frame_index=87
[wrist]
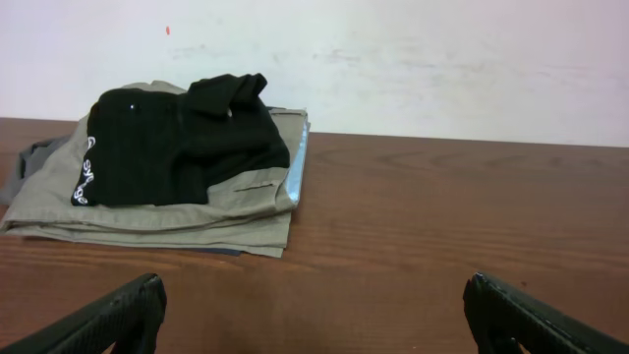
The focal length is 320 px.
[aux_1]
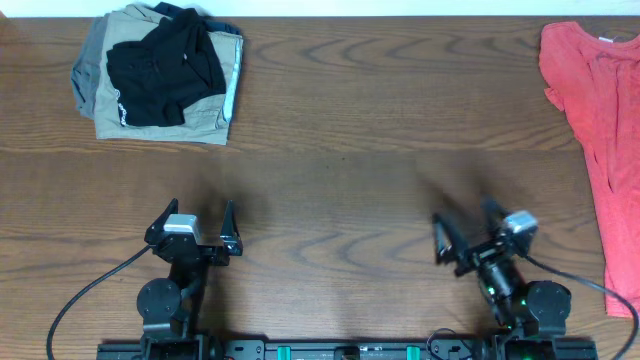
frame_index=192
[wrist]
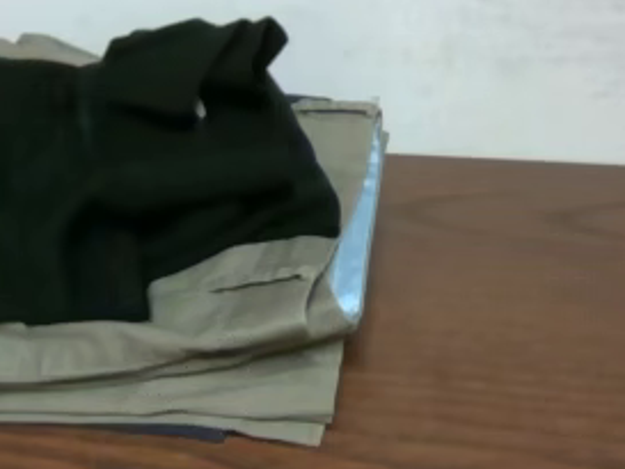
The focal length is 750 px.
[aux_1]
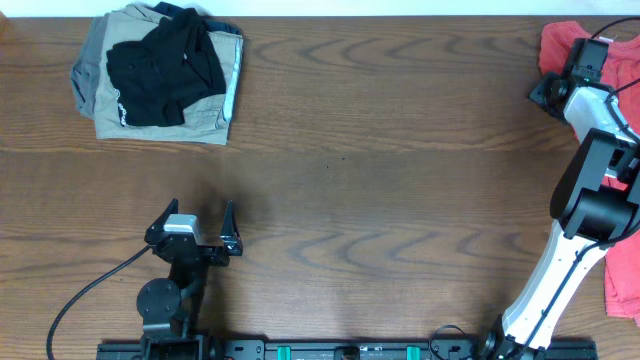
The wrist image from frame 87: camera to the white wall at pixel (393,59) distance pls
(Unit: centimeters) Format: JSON {"answer_cm": 54.0}
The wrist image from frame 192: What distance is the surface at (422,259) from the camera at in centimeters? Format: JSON {"answer_cm": 46.7}
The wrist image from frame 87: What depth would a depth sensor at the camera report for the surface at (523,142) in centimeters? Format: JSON {"answer_cm": 64.2}
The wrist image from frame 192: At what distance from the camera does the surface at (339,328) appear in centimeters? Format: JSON {"answer_cm": 33.3}
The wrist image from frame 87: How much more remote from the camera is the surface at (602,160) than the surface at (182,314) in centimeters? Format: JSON {"answer_cm": 34.4}
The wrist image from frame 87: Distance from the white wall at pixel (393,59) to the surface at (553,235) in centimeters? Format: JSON {"answer_cm": 35.1}
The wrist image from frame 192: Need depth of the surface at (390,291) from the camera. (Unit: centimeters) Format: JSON {"answer_cm": 43.6}
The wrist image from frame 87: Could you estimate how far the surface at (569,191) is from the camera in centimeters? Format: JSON {"answer_cm": 49.6}
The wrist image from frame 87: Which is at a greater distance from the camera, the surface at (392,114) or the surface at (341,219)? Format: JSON {"answer": "surface at (392,114)"}
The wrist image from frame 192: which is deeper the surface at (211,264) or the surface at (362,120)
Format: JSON {"answer": "surface at (362,120)"}
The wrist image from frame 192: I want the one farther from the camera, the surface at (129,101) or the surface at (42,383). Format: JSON {"answer": "surface at (129,101)"}
